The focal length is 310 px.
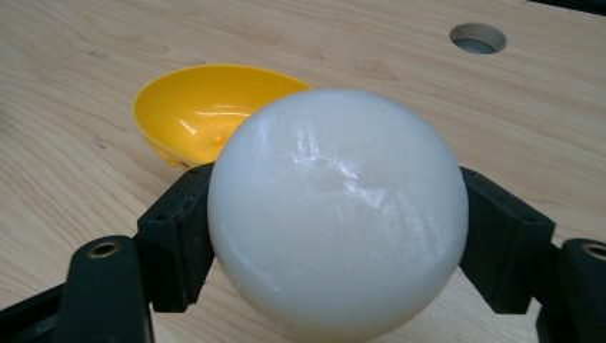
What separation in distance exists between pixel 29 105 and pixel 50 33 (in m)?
0.117

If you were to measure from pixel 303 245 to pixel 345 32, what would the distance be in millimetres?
288

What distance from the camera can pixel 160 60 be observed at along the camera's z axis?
0.981ft

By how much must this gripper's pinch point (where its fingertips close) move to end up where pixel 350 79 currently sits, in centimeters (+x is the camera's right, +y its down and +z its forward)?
(3.3, -8.8, 15.4)

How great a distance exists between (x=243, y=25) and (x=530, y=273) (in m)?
0.330

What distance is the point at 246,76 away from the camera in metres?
0.200

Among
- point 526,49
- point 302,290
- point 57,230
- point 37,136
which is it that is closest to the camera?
point 302,290

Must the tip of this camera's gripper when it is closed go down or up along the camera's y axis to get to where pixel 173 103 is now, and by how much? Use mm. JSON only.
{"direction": "up", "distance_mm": 53}

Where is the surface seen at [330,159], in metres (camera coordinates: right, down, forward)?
(0.007, -0.003, 0.074)

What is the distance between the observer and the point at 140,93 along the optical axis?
0.190m

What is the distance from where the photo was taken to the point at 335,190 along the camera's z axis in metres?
0.072

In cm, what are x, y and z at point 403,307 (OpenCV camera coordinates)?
(2.2, 2.9, 6.7)

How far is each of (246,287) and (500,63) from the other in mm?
297

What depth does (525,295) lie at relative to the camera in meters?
0.072

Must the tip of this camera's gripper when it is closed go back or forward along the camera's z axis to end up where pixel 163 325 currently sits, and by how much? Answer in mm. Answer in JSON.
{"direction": "forward", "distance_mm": 54}

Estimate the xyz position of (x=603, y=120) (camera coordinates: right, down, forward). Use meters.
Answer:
(0.222, -0.038, 0.226)

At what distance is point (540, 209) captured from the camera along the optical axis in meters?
0.190

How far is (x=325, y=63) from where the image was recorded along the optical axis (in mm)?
280

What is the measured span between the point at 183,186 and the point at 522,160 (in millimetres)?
223

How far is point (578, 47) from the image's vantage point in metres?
0.274

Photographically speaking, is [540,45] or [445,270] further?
[540,45]

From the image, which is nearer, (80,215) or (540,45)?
(80,215)

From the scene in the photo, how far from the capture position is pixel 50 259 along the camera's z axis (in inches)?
7.53

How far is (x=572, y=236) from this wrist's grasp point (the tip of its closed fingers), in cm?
16.6

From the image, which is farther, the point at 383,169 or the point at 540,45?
the point at 540,45

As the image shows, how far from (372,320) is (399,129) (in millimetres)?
46

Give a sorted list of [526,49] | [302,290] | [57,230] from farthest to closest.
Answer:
[526,49], [57,230], [302,290]
